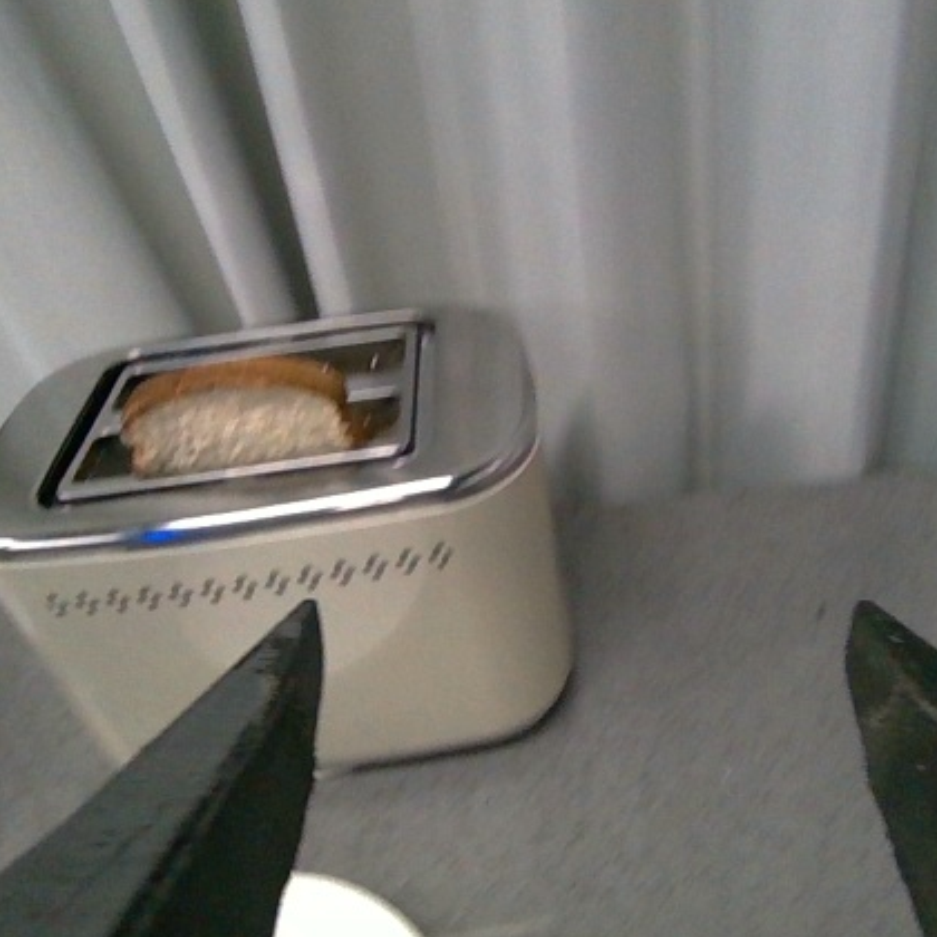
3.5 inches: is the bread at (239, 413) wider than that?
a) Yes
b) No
b) No

